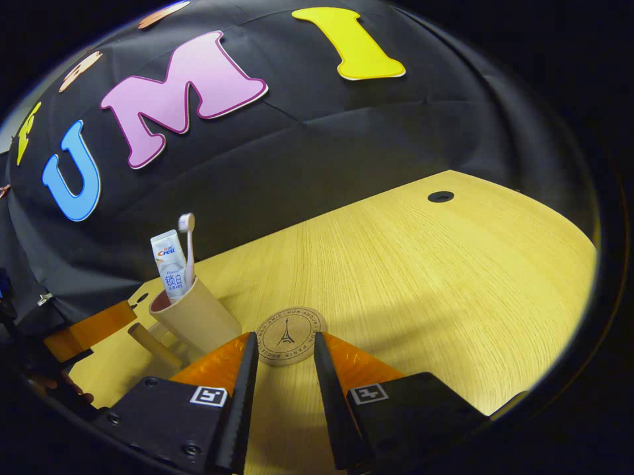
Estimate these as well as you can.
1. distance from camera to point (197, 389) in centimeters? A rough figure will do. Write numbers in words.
Five centimetres.
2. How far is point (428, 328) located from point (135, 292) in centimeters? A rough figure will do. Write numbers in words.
Ninety-four centimetres.
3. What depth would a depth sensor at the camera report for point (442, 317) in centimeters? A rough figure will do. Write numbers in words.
Sixteen centimetres.
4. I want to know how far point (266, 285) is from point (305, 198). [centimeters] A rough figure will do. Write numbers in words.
Twenty-five centimetres.
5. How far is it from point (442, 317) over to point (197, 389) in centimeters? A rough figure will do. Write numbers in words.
Twenty centimetres.
